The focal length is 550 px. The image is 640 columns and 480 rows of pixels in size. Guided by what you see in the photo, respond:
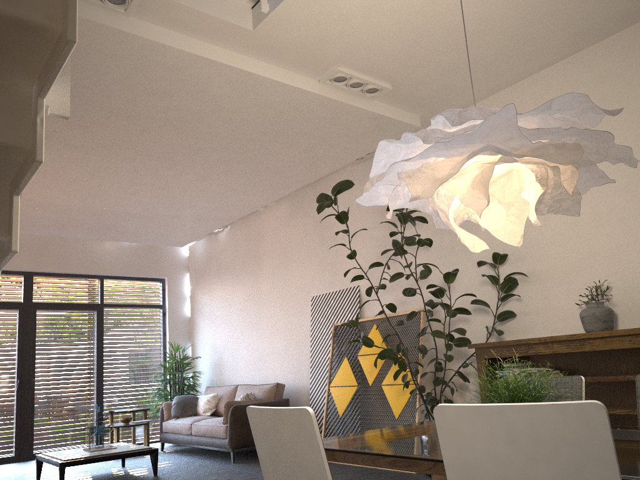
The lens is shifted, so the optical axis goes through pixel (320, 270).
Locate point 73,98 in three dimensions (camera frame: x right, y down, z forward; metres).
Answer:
(-2.07, -1.45, 4.65)

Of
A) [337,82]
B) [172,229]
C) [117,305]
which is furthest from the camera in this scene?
[117,305]

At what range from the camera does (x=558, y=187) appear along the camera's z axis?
2.38 m

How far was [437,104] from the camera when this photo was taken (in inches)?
216

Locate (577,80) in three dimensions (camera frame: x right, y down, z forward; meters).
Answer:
(2.19, -1.62, 4.72)

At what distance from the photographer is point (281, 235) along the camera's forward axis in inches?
319

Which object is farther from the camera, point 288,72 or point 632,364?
point 288,72

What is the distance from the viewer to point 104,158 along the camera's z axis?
5921 millimetres

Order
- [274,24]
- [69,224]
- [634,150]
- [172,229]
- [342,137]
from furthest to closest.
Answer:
[172,229], [69,224], [342,137], [634,150], [274,24]

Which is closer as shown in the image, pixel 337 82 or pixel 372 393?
pixel 337 82

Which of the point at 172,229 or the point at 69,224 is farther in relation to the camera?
the point at 172,229

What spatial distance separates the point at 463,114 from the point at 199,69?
121 inches

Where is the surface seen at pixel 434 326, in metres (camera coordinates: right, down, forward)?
(1.19, 0.59, 5.78)

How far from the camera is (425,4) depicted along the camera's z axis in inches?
156

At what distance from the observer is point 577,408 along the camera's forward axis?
128cm

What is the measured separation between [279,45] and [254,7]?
34 centimetres

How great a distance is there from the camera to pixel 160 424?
332 inches

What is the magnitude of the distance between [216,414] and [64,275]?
11.5 ft

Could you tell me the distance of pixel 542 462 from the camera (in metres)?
1.34

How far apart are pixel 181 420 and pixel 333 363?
272 cm

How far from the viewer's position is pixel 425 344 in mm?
5860

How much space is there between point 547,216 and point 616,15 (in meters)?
1.63

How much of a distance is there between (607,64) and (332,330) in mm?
4106
